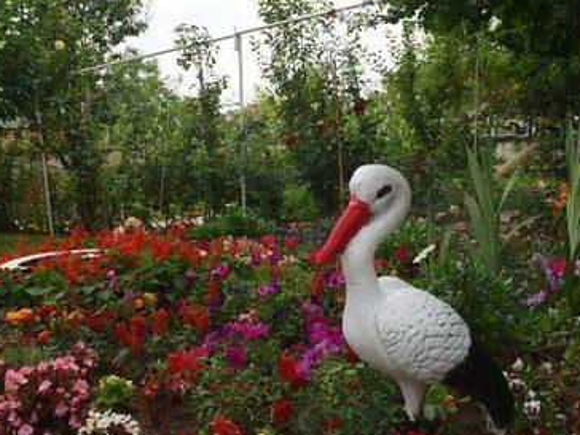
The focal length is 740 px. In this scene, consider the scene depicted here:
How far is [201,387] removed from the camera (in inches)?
116

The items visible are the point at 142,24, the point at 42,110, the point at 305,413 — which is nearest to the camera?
the point at 305,413

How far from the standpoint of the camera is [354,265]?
2.12m

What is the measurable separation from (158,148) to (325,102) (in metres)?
2.16

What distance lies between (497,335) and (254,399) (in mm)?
969

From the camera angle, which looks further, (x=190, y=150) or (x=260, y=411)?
(x=190, y=150)

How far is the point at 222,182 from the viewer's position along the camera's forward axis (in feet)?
25.5

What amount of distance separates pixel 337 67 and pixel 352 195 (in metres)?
5.22

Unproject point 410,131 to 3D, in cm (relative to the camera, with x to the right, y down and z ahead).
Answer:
(124, -89, 774)

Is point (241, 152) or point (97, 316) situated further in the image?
point (241, 152)

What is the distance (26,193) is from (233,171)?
350 cm

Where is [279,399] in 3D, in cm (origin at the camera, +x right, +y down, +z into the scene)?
(-4, 69, 281)

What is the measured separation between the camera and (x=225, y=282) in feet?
12.6

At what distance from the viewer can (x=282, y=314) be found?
3497 millimetres

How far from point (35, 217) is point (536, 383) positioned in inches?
318

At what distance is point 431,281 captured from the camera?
3.16 metres

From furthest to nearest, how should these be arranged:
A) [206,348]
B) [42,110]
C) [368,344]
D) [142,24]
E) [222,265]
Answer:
[142,24] > [42,110] > [222,265] > [206,348] > [368,344]

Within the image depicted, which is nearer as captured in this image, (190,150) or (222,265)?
(222,265)

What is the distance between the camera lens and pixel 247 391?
9.24 ft

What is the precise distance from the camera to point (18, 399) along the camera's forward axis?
275 cm

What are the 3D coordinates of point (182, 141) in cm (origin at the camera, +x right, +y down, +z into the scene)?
(-119, -84, 812)

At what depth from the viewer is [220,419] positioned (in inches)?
86.5

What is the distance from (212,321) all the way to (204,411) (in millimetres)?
881
